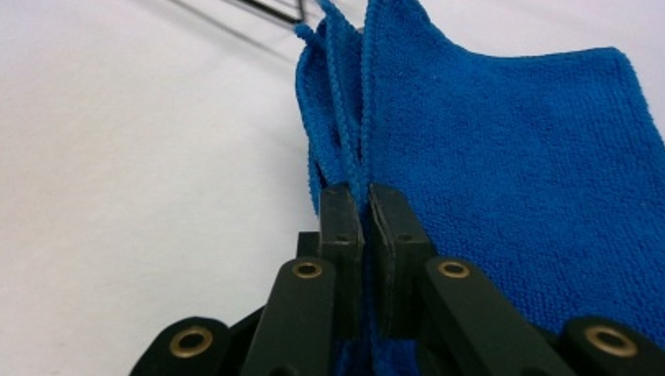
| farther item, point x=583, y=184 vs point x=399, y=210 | point x=583, y=184 |
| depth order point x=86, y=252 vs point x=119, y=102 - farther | point x=119, y=102 |
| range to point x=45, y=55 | 23cm |
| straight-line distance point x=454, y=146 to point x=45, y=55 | 26cm |
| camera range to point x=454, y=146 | 17cm |
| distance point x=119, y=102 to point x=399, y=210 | 19cm |
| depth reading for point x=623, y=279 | 12cm |
